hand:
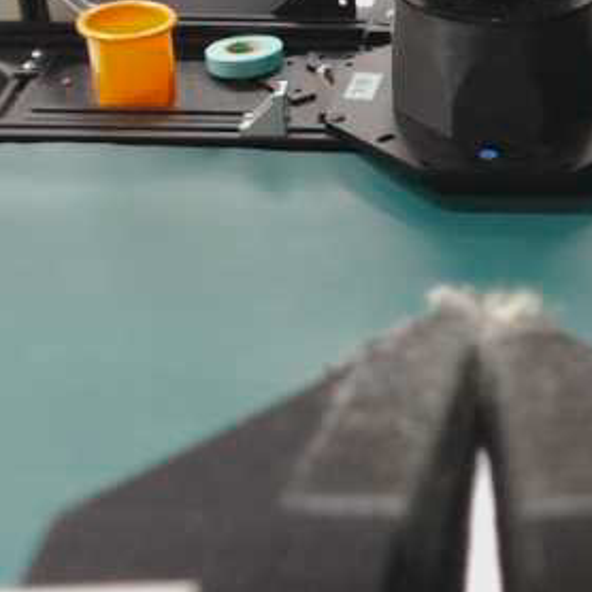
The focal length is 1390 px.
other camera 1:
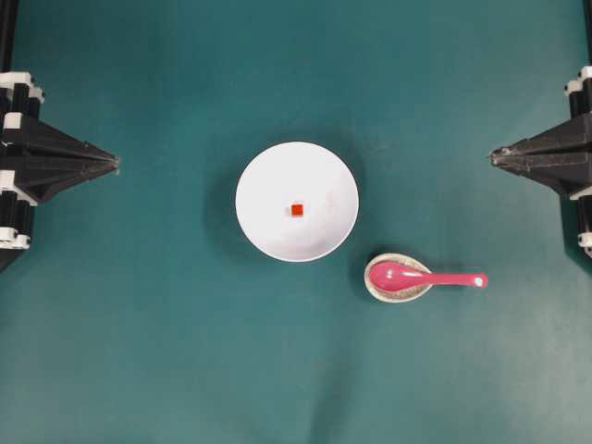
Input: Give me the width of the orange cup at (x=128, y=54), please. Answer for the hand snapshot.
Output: Approx. 0.054 metres
